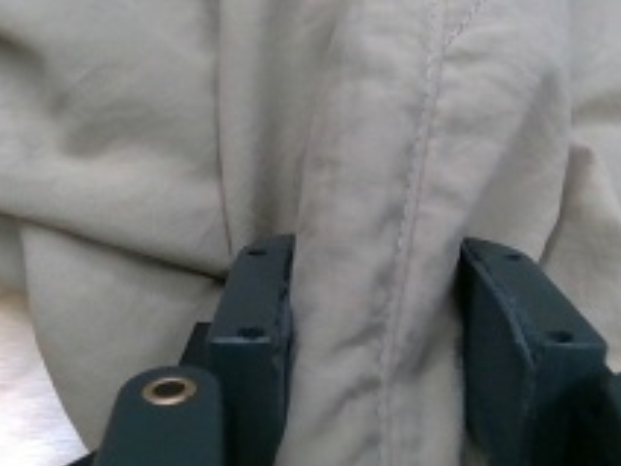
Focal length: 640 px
Give the depth of the spot at [443, 89] relative to the camera. A rough figure will do. Tell me briefly. The camera is separated from the spot at [443, 89] by 99 millimetres.
Is the distance from the camera to the spot at [241, 45] smaller than the distance from the camera to the spot at [484, 317]? (Y/N) N.
The spot at [575, 417] is how far from the spot at [432, 344]? A rough figure will do. Tell me briefly. A string stretched from the spot at [432, 344] to the spot at [575, 417] would measure 25 millimetres.
I'd like the distance from the camera to the spot at [83, 186]. A rough figure will do. Tell me briefly. The camera is separated from the spot at [83, 186] by 104 millimetres.
How far away does the spot at [432, 344] sit from the point where this was shot? A rough figure will do. Tell me briefly. The distance from the camera to the spot at [432, 344] is 93 millimetres.
How far from the camera would you say the spot at [352, 271] is? A rough figure will do. Tell me briefly. The camera sees the spot at [352, 271] at a depth of 89 millimetres.
Can you tell how far the spot at [575, 417] is from the camera? A rough figure will do. Tell me briefly. Measured from the camera, the spot at [575, 417] is 73 millimetres away.
